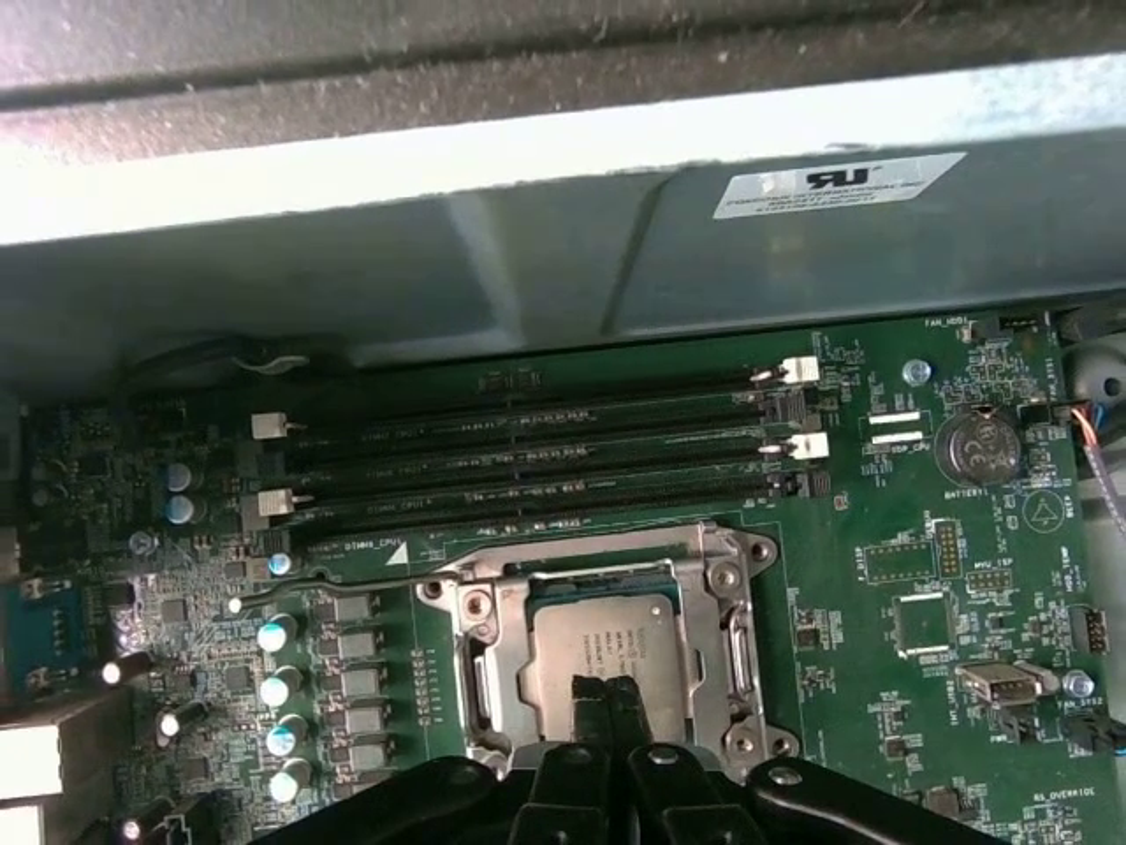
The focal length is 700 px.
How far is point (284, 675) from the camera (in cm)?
19.2
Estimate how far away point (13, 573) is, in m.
0.17
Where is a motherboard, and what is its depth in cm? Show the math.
Pixel: (345, 580)
Edges: (85, 651), (1086, 574)
Size in the image = √((1086 - 85)² + (651 - 574)²) = 1004 px
Real size ≈ 29.0 cm
Depth = focal length × real size / size in the image = 700 × 29.0 / 1004 = 20.2 cm
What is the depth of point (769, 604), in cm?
19.9
